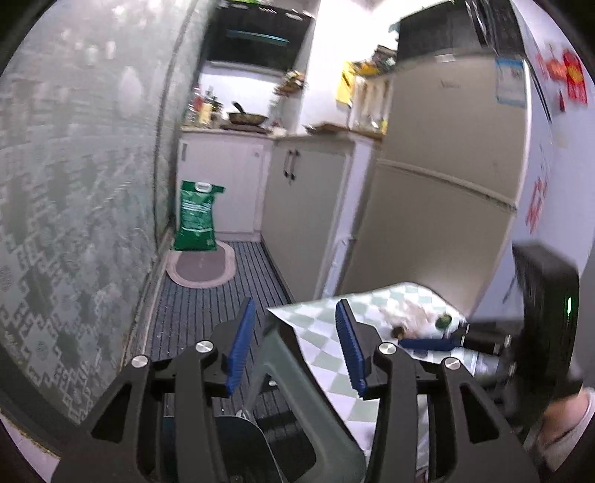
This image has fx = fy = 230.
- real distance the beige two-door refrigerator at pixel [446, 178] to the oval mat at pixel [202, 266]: 1.167 m
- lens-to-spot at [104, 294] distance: 0.377 m
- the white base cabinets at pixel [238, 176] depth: 1.348 m
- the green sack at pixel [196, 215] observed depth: 1.262 m
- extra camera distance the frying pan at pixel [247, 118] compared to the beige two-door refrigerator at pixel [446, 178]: 1.028 m
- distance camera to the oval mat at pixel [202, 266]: 1.175 m
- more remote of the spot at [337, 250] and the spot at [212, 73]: the spot at [212, 73]
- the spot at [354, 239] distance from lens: 0.705 m
